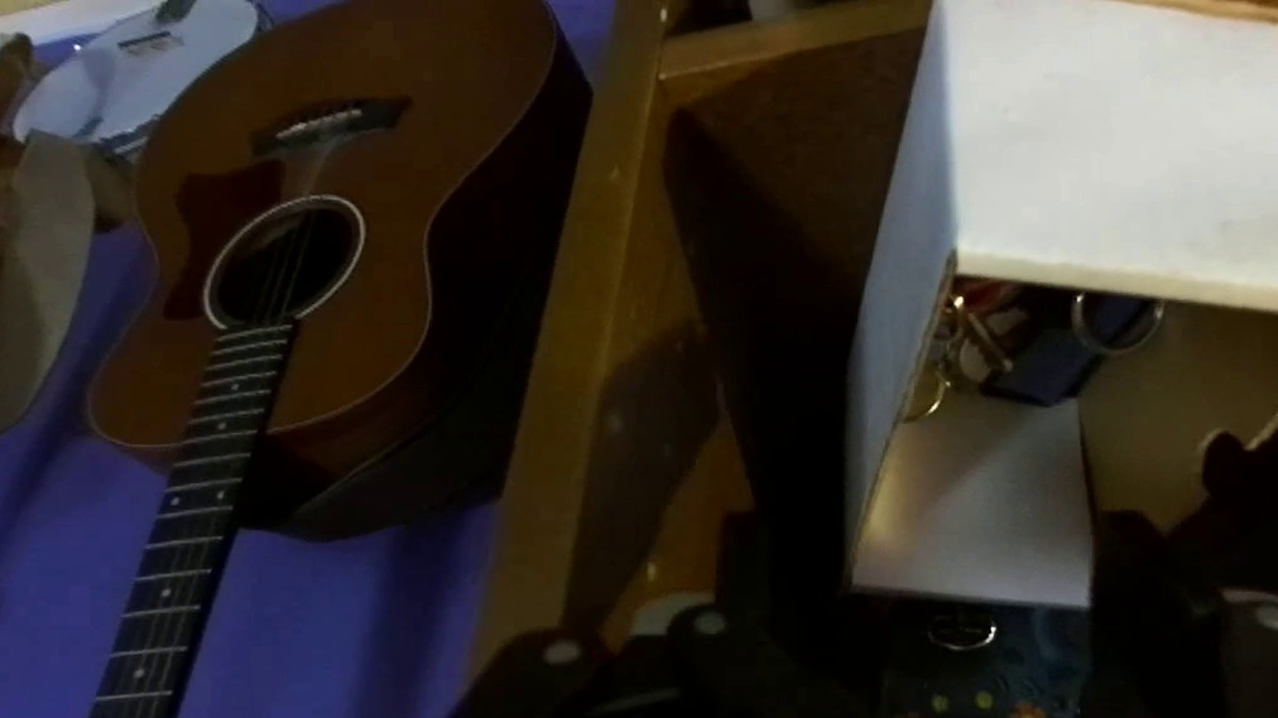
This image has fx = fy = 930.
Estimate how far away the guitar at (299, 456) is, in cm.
64.4
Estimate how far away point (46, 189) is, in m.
0.975
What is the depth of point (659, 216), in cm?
22.1
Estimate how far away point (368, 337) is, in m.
0.618
